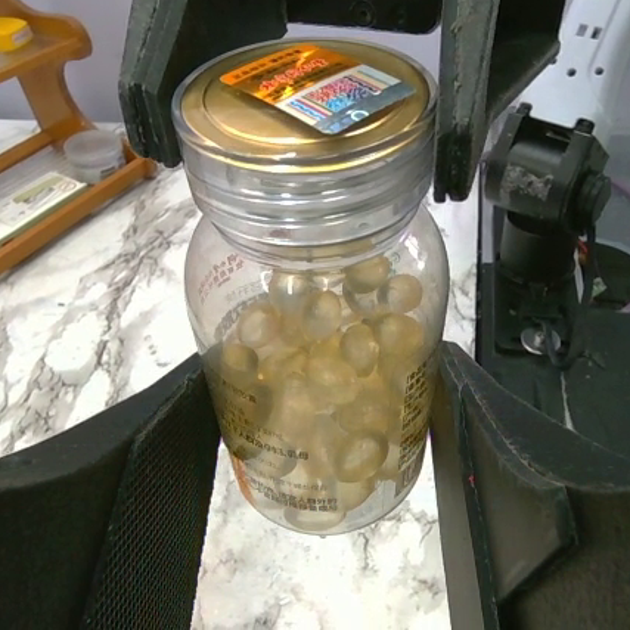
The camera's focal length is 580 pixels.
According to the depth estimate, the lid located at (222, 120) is 7.9 cm from the camera.
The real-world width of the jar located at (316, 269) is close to 4.8 cm.
